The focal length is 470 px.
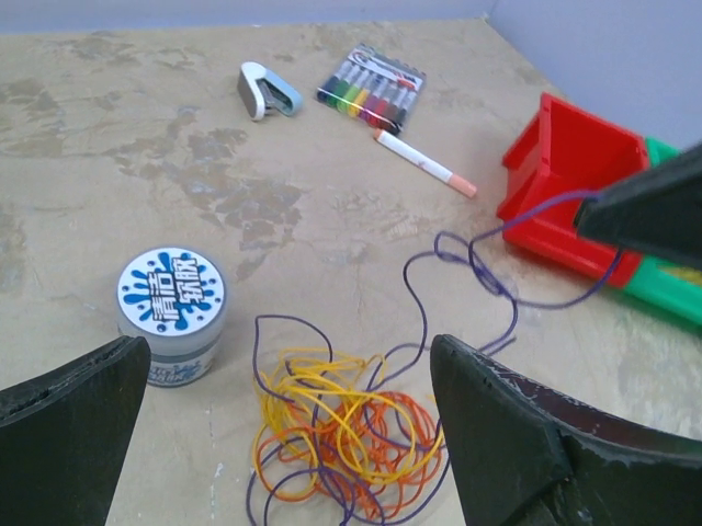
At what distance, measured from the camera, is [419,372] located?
363 mm

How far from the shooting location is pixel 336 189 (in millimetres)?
449

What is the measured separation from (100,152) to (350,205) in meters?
0.223

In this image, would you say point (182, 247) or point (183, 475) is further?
point (182, 247)

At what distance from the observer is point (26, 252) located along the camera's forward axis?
314 mm

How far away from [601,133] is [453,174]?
0.169 meters

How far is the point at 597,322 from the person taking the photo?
0.456 m

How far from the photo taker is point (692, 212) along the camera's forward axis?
0.556 ft

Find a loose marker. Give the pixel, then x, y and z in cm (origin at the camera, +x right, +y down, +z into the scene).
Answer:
(421, 164), at (7.3, -10.2, 50.2)

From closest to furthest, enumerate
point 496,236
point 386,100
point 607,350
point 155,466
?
1. point 155,466
2. point 607,350
3. point 496,236
4. point 386,100

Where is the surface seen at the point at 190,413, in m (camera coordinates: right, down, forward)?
(-0.102, 0.096, 0.290)

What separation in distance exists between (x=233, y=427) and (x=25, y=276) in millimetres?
176

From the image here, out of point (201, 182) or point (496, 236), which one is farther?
point (496, 236)

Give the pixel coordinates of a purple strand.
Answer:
(482, 275)

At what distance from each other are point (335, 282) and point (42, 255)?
0.218 metres

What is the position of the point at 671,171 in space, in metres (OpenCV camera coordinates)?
(0.111, -0.032, 0.172)

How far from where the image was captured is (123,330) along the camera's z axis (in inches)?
9.82

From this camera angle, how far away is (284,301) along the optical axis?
0.360 m

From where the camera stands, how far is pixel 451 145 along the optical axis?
0.550 meters
